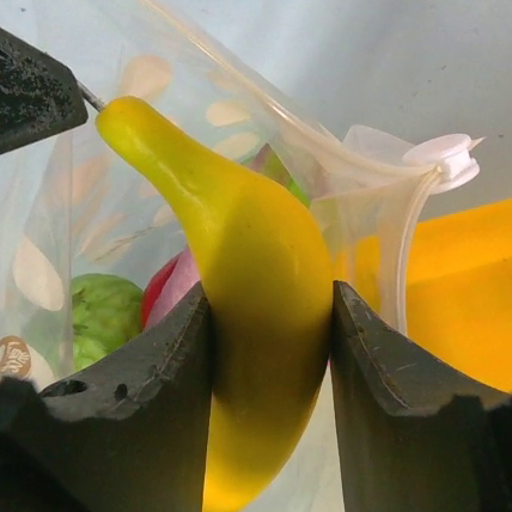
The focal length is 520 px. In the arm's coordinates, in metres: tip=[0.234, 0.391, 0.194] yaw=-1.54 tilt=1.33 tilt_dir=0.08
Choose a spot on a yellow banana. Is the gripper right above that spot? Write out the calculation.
Yellow banana: pixel (255, 242)
Spot straight below the gripper: (273, 294)
Error right in the image ≈ 0.005 m (measured in the arm's xy plane; from this camera angle, the point appears left of the landing spot)
Error up in the image ≈ 0.000 m
Image right, in the arm's axes = (cos(yaw), sin(yaw)) = (cos(-1.54), sin(-1.54)) = (0.031, -1.000)
Image up, in the arm's axes = (-sin(yaw), cos(yaw)) = (1.000, 0.031)
Move = error right * image right + error up * image up = 0.005 * (0.031, -1.000) + 0.000 * (1.000, 0.031) = (0.000, -0.005) m
Goal = tip + move = (0.234, 0.391) + (0.000, -0.005) = (0.234, 0.386) m
Length of the move = sqrt(0.000^2 + (-0.005)^2) = 0.005 m
Lined up (within 0.02 m)? 0.005 < 0.02, so yes
